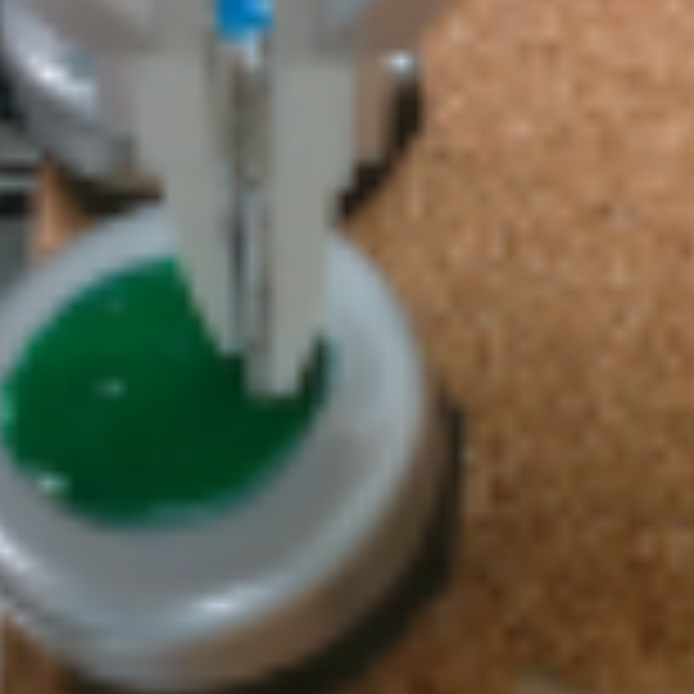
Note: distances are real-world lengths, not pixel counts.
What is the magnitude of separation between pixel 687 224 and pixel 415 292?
0.147 feet

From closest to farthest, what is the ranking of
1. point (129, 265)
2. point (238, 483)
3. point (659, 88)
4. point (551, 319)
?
1. point (238, 483)
2. point (129, 265)
3. point (551, 319)
4. point (659, 88)

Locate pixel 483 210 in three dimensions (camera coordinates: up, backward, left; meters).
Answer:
(0.023, -0.238, -0.023)

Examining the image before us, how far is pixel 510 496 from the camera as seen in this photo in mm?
211

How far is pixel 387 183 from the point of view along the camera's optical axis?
24.5 centimetres

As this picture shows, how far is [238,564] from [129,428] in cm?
2.2

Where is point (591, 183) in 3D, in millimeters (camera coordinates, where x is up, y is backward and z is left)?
(27, -238, -41)

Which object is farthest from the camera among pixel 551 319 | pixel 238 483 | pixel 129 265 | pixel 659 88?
pixel 659 88

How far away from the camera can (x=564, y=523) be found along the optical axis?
208 millimetres

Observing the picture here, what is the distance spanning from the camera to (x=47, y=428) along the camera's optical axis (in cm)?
18.6

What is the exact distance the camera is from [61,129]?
0.223 m

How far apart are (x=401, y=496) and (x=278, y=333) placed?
0.028 metres

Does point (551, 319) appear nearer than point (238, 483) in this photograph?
No

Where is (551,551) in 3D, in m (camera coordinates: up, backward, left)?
(-0.029, -0.206, -0.029)

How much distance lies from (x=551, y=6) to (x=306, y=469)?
11.7 centimetres

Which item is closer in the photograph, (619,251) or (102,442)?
(102,442)

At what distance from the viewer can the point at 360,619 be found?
190mm

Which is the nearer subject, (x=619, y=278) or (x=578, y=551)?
(x=578, y=551)

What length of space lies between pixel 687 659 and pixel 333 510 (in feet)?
0.178

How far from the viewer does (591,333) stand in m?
0.223

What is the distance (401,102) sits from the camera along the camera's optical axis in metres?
0.243

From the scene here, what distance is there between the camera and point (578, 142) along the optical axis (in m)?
0.243
